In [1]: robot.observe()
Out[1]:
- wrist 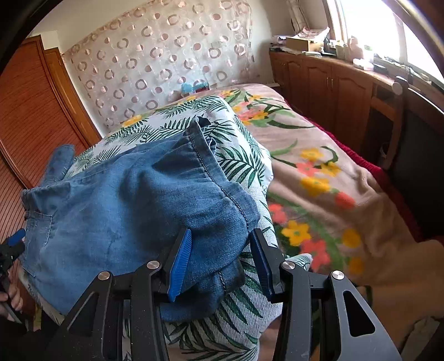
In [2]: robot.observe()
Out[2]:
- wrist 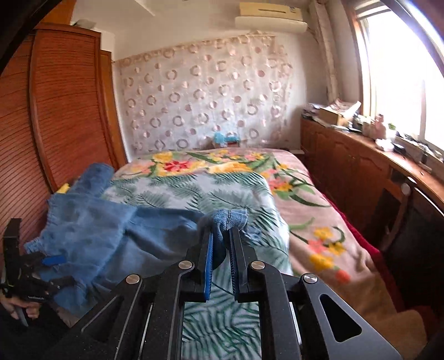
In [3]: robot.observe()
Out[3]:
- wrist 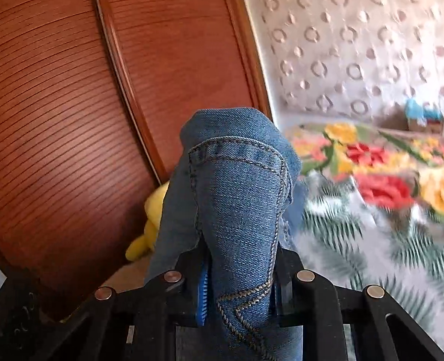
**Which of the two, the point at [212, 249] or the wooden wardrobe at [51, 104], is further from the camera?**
wooden wardrobe at [51, 104]

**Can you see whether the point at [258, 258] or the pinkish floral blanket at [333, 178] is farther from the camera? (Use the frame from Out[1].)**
pinkish floral blanket at [333, 178]

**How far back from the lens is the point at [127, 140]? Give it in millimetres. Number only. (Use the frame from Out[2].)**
2068

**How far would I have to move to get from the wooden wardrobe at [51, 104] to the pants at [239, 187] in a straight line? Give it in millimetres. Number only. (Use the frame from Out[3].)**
697

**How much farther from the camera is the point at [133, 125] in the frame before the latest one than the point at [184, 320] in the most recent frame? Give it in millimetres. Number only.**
1897

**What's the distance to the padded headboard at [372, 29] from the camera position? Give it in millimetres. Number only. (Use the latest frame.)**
1155

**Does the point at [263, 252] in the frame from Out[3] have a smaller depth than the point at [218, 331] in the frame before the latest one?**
Yes

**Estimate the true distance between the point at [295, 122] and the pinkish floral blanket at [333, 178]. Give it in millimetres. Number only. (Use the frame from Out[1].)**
355

